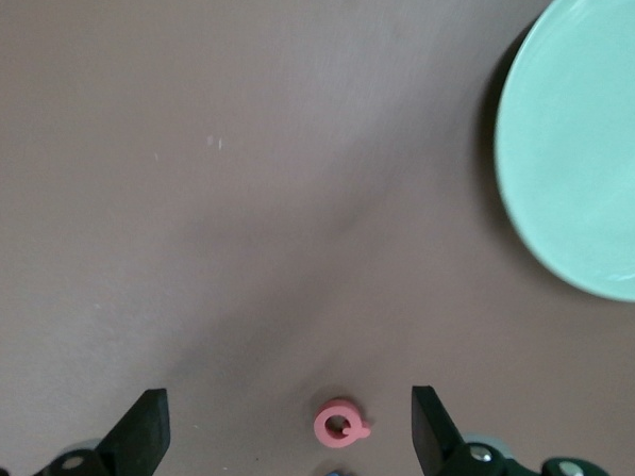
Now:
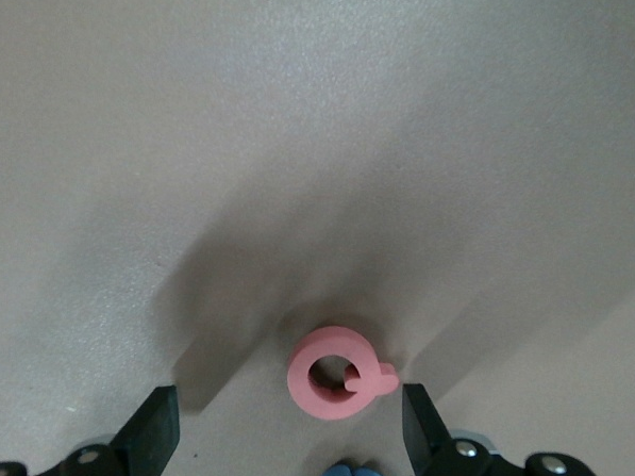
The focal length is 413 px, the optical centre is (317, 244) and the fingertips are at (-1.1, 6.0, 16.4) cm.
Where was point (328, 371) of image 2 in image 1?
[334, 422]
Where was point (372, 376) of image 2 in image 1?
[357, 427]
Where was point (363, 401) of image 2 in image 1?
[351, 440]
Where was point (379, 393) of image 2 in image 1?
[360, 436]
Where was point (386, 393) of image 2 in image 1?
[364, 437]
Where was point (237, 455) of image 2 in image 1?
[279, 462]
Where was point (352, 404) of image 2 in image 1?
[345, 440]
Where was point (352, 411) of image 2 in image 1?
[345, 444]
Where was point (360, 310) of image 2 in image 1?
[354, 393]
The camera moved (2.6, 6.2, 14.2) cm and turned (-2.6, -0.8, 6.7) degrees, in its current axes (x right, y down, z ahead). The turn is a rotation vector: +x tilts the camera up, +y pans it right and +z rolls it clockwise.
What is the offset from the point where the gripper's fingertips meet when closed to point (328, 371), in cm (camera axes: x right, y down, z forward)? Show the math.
Match in image 1: (334, 422)
Lens distortion: small
Without the rotation = (334, 422) rotated by (2.6, 0.8, -6.7) degrees = (359, 397)
Shift in x = 359 - 328 = 31 px
Pixels from centre = 359 - 317 = 42 px
Depth = (focal length · move right - pixels from centre · move ahead) / shift = (413 · 2.6 - 42 · 14.2) / 31 = (1073.8 - 596.4) / 31 = 477.4 / 31 = 15.4 cm
Right of the camera = (x - centre x) · depth / focal length = (328 - 317) · 15.4 / 413 = 0.4 cm
Down from the camera = (y - centre y) · depth / focal length = (371 - 244) · 15.4 / 413 = 4.7 cm
From the fingertips = (right, down, depth) - fingertips = (0.4, 4.7, 15.4) - (-1.1, 6.0, 16.4) = (1.5, -1.3, -1.0) cm
Between the fingers? maybe
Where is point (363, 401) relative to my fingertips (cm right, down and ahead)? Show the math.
Match in image 1: (351, 440)
Lens distortion: small
Without the rotation = (351, 440) rotated by (2.6, 0.8, -6.7) degrees = (377, 412)
Shift in x = 377 - 363 = 14 px
Pixels from centre = 377 - 317 = 60 px
Depth = (focal length · move right - pixels from centre · move ahead) / shift = (413 · 2.6 - 60 · 14.2) / 14 = (1073.8 - 852) / 14 = 221.8 / 14 = 15.8 cm
Right of the camera = (x - centre x) · depth / focal length = (363 - 317) · 15.8 / 413 = 1.8 cm
Down from the camera = (y - centre y) · depth / focal length = (401 - 244) · 15.8 / 413 = 6.0 cm
From the fingertips = (right, down, depth) - fingertips = (1.8, 6.0, 15.8) - (-1.1, 6.0, 16.4) = (2.9, 0.0, -0.6) cm
Between the fingers? maybe
